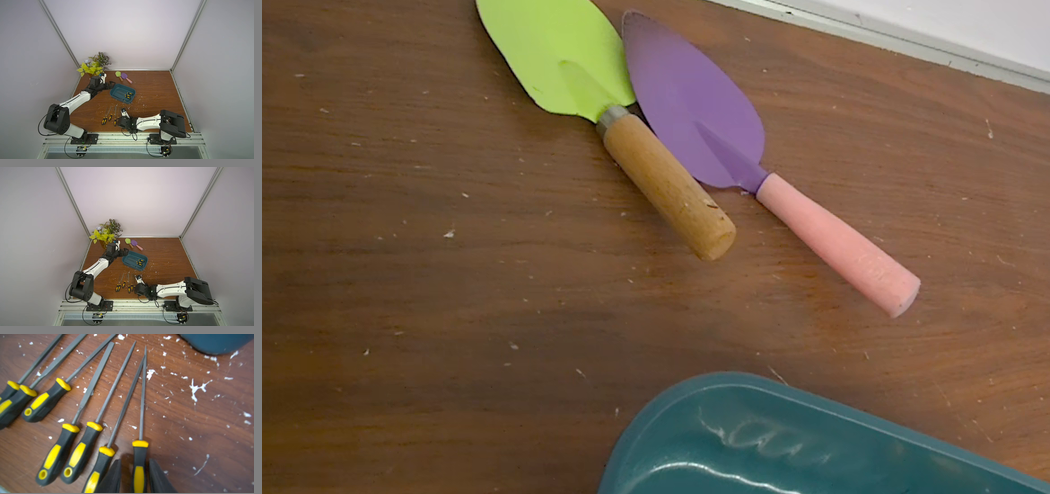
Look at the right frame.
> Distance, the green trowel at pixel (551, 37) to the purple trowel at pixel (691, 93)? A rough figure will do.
I get 8 centimeters.
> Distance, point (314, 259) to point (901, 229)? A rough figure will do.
I get 31 centimeters.
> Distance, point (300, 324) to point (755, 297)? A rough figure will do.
I get 19 centimeters.
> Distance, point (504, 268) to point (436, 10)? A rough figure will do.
I get 13 centimeters.
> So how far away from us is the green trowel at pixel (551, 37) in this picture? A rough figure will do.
34 centimeters.
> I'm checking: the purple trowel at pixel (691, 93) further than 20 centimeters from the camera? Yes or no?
yes
